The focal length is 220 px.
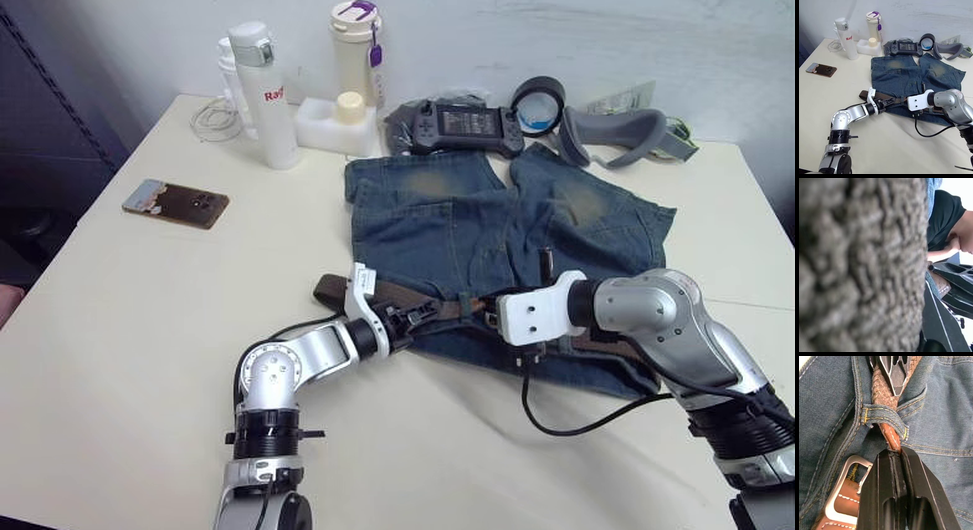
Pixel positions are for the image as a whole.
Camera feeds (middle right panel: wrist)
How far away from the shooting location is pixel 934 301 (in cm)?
7.4

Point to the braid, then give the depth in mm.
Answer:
[804, 264], 45 mm

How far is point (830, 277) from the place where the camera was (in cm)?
4.8

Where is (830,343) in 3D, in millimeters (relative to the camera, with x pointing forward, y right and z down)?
(49, -13, 18)

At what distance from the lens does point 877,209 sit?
0.170 feet

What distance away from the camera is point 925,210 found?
0.069m

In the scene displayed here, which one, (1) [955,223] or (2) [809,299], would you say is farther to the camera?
(1) [955,223]

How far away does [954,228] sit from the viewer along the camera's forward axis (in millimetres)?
954

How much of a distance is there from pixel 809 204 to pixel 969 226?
97.9 cm

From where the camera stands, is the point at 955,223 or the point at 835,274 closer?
the point at 835,274

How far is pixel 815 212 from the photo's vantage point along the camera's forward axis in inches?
1.74

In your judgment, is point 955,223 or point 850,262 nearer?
point 850,262

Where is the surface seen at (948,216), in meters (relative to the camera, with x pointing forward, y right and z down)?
(0.938, 0.258, -0.199)

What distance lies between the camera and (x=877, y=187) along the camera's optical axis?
51mm

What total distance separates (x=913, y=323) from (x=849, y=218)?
0.035m

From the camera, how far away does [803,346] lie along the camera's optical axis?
46mm

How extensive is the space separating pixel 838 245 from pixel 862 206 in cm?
1.0

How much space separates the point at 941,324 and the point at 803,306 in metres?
0.042
